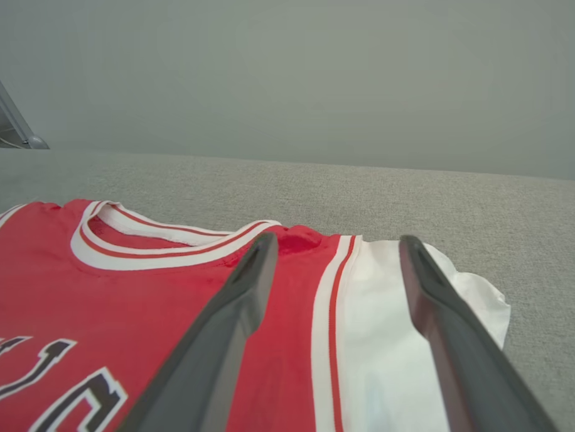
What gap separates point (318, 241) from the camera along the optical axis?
224 millimetres

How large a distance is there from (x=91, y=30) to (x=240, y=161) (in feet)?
1.28

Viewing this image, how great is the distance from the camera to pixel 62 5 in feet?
1.71

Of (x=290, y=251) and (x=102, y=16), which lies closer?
(x=290, y=251)

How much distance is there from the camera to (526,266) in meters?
0.20

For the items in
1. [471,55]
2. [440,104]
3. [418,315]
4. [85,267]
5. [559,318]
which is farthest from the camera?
[440,104]

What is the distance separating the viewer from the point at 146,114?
2.017ft

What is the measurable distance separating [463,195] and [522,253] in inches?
3.36

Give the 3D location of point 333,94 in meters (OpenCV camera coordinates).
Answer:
(0.072, -0.191, 0.478)

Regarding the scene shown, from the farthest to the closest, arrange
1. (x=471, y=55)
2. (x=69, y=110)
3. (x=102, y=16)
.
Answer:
(x=69, y=110) > (x=102, y=16) > (x=471, y=55)

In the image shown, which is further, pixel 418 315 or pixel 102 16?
pixel 102 16

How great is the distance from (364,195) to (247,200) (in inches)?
4.37

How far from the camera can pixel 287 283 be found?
0.19 m

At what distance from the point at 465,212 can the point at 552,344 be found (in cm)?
12.5

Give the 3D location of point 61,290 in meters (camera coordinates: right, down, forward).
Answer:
(-0.142, 0.047, 0.210)

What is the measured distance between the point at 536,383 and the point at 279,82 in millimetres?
481

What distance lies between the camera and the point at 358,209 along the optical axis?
27.2cm

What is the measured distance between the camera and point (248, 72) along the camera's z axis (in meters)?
0.50

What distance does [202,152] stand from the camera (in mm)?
633

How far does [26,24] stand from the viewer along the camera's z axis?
0.56 meters

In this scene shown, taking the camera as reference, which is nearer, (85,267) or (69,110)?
(85,267)

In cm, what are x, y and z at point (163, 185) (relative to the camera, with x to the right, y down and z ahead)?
(-12.3, -3.1, 32.5)

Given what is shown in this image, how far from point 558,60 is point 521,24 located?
73 millimetres
